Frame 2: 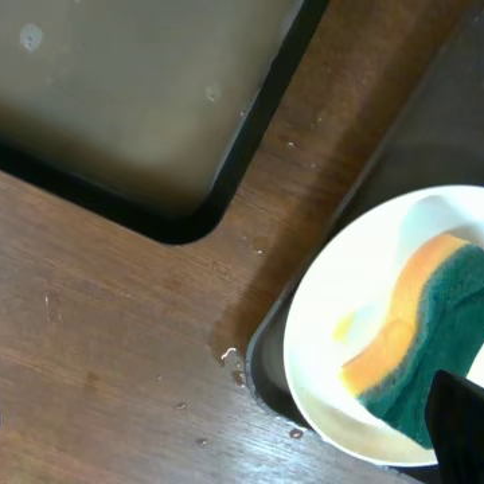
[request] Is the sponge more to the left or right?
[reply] Right.
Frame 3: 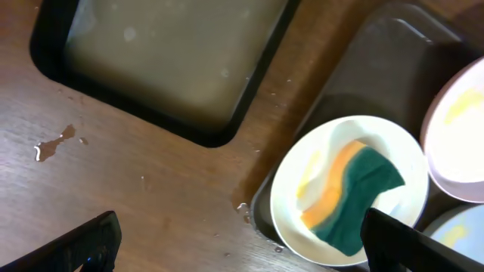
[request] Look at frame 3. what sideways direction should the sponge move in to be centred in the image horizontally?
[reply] Left.
